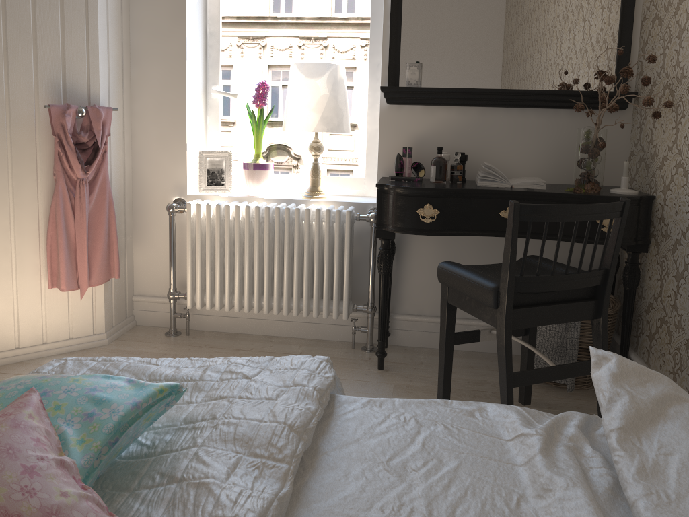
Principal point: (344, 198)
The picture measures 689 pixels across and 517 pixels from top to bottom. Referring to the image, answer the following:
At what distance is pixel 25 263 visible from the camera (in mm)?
2563

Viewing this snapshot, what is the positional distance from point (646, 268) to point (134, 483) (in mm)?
2141

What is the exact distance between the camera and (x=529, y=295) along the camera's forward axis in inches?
73.6

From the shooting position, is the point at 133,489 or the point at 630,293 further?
the point at 630,293

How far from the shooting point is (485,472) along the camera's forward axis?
1018mm

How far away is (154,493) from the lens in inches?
34.8

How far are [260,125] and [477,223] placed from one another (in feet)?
3.89

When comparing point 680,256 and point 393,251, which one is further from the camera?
point 393,251

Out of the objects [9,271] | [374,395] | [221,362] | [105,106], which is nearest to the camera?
[221,362]

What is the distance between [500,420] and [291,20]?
2372 millimetres

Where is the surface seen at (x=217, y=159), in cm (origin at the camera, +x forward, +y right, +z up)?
(301, -64, 20)

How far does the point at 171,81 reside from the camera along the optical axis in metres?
2.91

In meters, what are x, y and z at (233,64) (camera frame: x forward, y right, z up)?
(3.11, -0.58, 0.70)

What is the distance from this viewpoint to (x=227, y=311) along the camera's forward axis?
2.84 metres

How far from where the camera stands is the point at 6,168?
8.13 ft

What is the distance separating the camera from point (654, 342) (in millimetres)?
2282

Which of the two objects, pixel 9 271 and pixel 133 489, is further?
pixel 9 271

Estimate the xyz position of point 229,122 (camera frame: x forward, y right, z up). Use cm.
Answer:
(316, -61, 40)

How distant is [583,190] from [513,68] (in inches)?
25.8

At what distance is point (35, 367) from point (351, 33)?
2.11 metres

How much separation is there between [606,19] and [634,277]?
1.12 m

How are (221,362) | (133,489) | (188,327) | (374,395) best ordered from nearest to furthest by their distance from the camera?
(133,489)
(221,362)
(374,395)
(188,327)

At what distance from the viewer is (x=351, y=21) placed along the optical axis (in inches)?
118
